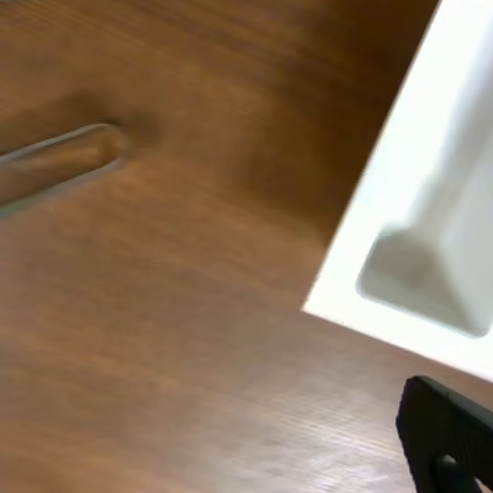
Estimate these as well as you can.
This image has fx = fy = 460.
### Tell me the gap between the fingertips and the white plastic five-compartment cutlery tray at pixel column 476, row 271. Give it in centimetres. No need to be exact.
19 centimetres

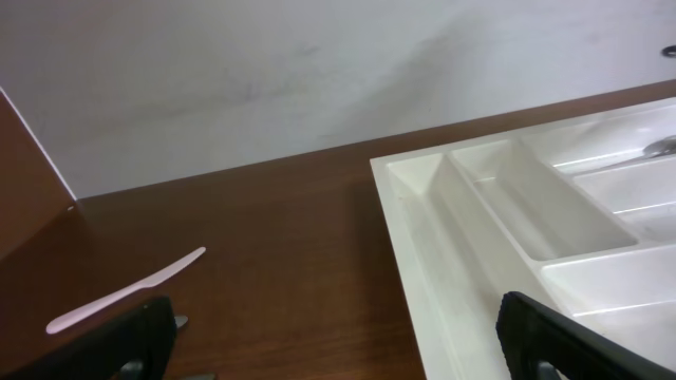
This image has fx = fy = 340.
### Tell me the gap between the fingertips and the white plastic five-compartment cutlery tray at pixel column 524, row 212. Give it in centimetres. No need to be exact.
34 centimetres

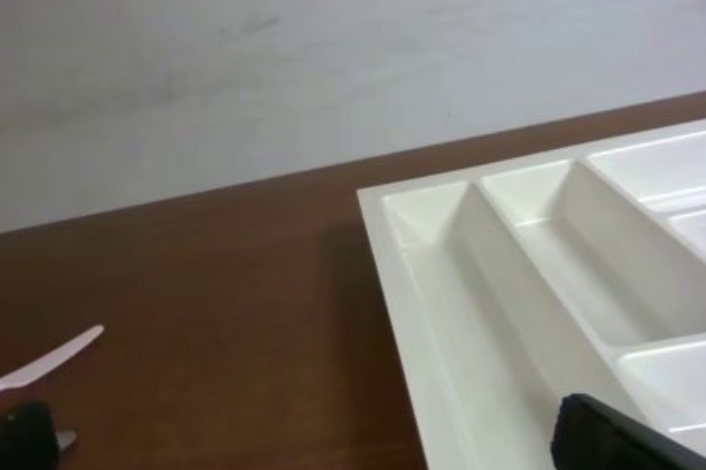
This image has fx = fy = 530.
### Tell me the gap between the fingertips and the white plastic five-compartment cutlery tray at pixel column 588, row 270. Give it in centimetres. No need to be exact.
34 centimetres

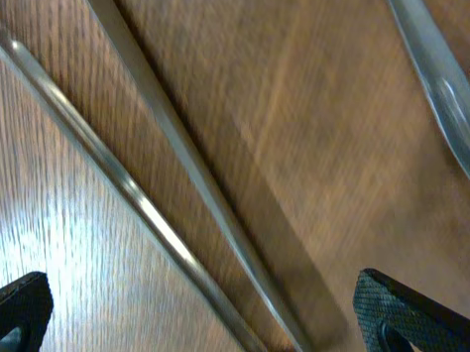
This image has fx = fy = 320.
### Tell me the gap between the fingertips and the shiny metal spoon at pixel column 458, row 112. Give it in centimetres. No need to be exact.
9 centimetres

